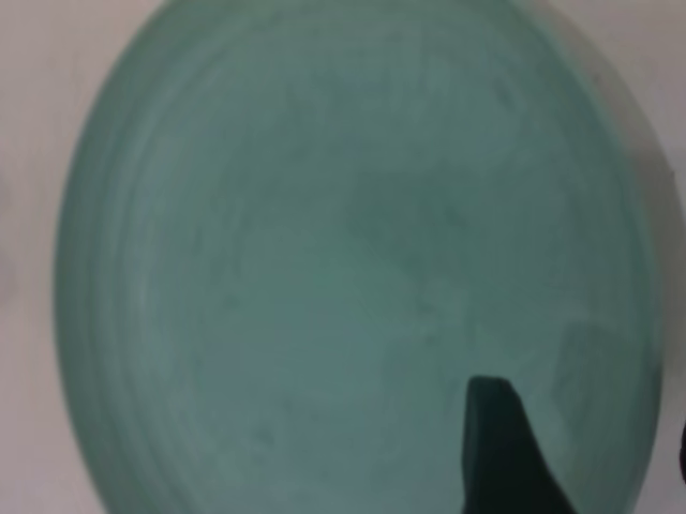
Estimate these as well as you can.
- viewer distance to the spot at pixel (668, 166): 14.9 cm.
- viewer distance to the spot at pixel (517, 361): 16.9 cm.
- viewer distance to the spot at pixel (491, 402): 11.2 cm.
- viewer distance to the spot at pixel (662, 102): 14.9 cm.
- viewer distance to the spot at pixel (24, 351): 28.0 cm.
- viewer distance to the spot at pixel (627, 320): 15.7 cm.
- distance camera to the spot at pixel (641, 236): 15.5 cm.
